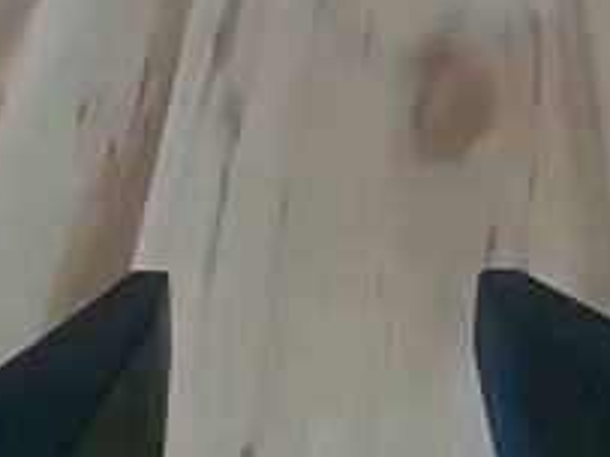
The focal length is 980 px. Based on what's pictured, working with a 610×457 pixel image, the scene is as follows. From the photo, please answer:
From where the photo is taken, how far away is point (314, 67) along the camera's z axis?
0.22 metres

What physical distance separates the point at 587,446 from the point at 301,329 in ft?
0.36

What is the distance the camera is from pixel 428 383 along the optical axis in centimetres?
18.0

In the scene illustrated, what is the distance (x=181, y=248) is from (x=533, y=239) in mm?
71

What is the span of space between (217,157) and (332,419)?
2.60 inches

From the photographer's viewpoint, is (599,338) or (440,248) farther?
(440,248)

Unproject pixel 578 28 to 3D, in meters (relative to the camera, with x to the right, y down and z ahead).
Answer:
(0.060, -0.044, 0.216)

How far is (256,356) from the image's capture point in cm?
18.9

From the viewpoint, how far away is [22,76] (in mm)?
240

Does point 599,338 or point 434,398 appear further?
point 434,398

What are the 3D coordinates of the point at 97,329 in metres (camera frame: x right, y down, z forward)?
(-0.019, 0.009, 0.088)

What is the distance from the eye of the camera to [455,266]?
0.626ft

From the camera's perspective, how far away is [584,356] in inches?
3.32

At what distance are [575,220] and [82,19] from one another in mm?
134

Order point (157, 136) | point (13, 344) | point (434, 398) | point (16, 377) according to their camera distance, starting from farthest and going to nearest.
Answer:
point (157, 136), point (13, 344), point (434, 398), point (16, 377)

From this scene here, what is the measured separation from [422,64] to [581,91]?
1.37 inches

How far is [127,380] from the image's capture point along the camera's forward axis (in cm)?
8.0

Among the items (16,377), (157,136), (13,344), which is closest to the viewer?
(16,377)

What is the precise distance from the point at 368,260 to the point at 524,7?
7.3 cm

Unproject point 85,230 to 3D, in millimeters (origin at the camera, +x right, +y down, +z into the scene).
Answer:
(-48, 0, 212)

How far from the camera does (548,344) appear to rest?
89mm

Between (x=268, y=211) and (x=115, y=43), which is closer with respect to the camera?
(x=268, y=211)

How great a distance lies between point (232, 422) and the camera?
18.2 centimetres
